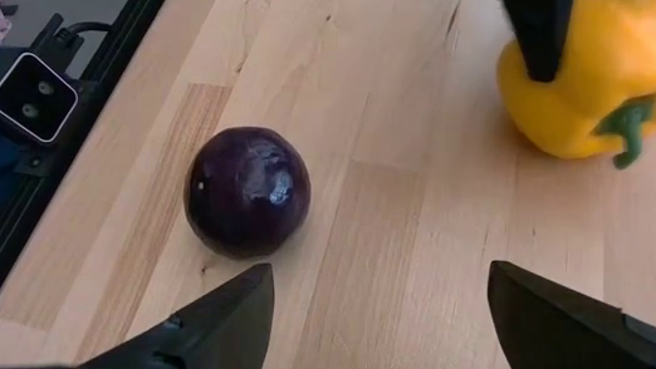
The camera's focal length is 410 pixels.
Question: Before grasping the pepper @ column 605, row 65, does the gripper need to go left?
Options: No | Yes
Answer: No

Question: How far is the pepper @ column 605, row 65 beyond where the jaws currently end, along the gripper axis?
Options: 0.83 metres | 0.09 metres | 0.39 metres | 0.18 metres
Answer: 0.09 metres

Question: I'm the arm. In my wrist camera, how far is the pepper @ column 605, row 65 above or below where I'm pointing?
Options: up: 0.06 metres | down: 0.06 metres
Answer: up: 0.06 metres

